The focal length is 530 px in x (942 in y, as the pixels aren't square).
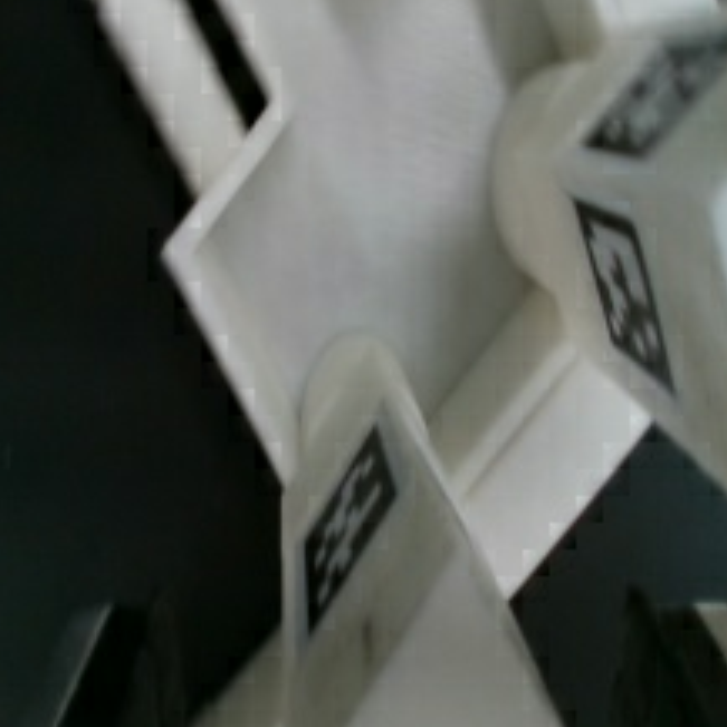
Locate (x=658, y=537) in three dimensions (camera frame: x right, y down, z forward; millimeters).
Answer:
(99, 33, 178)

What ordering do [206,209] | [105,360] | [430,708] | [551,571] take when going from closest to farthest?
[430,708], [206,209], [105,360], [551,571]

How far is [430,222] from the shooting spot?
152mm

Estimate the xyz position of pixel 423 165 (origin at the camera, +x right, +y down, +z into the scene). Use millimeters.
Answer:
(17, -31, 149)

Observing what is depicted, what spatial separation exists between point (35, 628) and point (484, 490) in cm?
13.2

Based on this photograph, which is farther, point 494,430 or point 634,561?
point 634,561

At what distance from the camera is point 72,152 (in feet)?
0.452

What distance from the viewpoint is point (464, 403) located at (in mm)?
152

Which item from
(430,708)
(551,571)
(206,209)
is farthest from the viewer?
(551,571)

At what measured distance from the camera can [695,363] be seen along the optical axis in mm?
83

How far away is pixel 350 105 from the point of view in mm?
144

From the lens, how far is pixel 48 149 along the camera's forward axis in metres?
0.137

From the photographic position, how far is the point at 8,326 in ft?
0.467

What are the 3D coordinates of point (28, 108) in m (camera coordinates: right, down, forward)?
(-0.085, -0.036, 0.135)

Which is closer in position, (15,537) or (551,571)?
(15,537)

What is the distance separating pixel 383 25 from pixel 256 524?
0.292ft

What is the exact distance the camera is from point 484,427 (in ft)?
0.458

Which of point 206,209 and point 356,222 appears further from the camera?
point 356,222

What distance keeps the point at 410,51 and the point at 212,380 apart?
7.6cm

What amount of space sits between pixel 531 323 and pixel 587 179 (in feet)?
0.168

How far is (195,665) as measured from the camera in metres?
0.165

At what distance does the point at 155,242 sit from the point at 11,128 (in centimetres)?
3.8

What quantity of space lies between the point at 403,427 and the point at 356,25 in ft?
0.236
